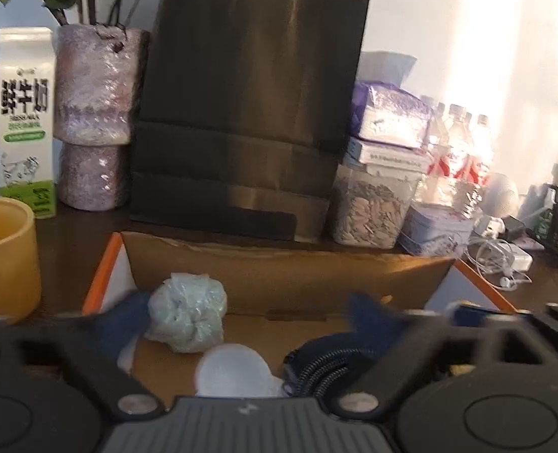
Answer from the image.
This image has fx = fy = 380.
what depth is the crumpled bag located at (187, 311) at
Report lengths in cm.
Maybe 25.6 centimetres.
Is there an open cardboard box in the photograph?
Yes, there is.
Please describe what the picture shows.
Blurred dark gripper parts appear in front of an open cardboard box holding several small items, with a carton, a large black panel, containers and bottles behind it.
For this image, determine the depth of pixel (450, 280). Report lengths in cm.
Approximately 36.0 centimetres.
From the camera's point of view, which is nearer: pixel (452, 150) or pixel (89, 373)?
Pixel (89, 373) is nearer.
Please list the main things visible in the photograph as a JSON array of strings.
["open cardboard box", "crumpled translucent plastic", "round white object", "dark ridged object", "milk carton", "yellow cup-like container", "plastic-wrapped cylindrical objects", "large black panel", "clear container", "purple and white package", "plastic bottles", "white cable", "blurred gripper parts"]
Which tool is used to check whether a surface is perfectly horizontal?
A spirit level.
